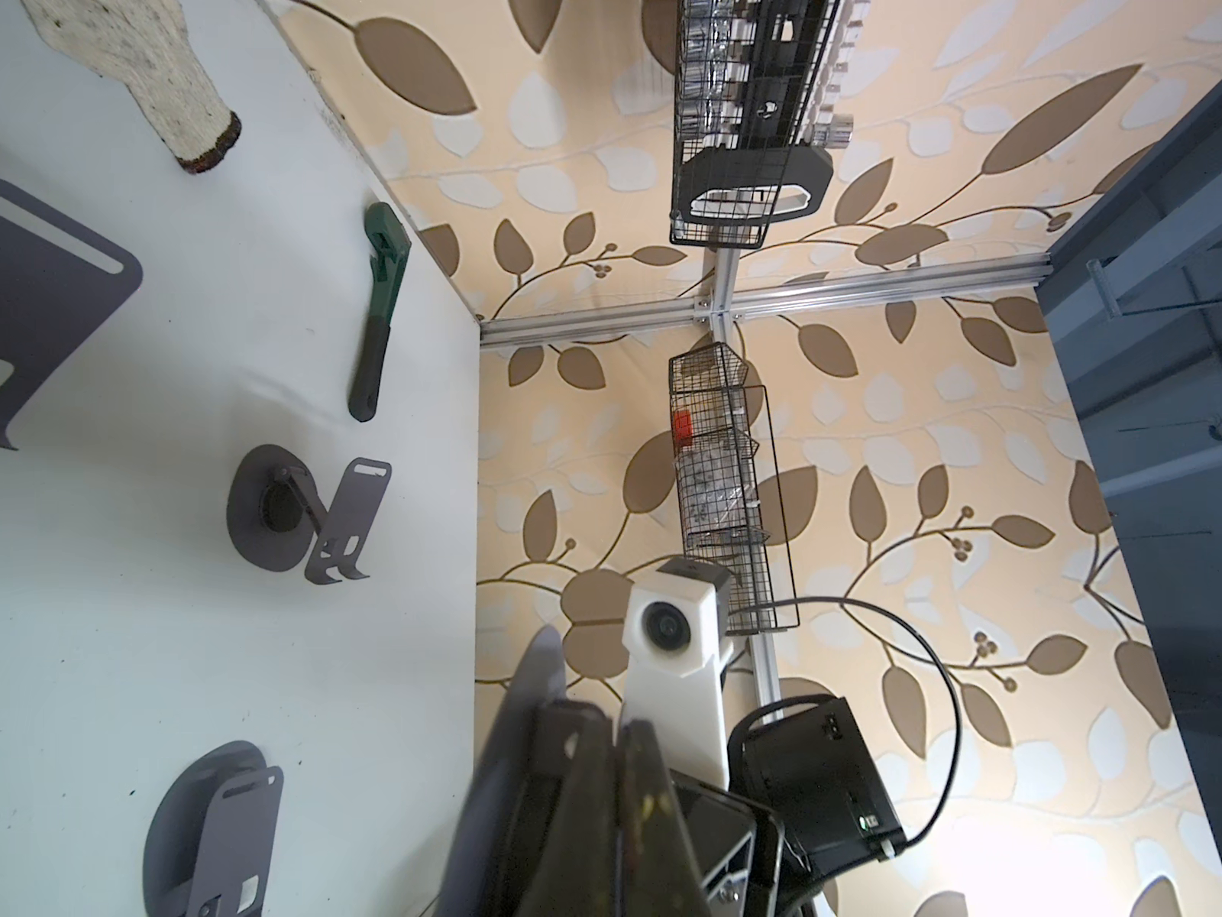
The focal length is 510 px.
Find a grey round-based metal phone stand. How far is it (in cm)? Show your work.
Position in the image: (211, 832)
Opposite edges: (152, 822), (273, 841)
Apparent size = √((273 − 152)² + (841 − 822)²) = 122 px
Real size ≈ 6.9 cm
Depth = focal length × real size ÷ apparent size = 510 × 6.9 ÷ 122 = 28.8 cm
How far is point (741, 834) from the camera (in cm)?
18.2
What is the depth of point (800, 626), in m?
0.752
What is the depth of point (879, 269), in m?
0.853
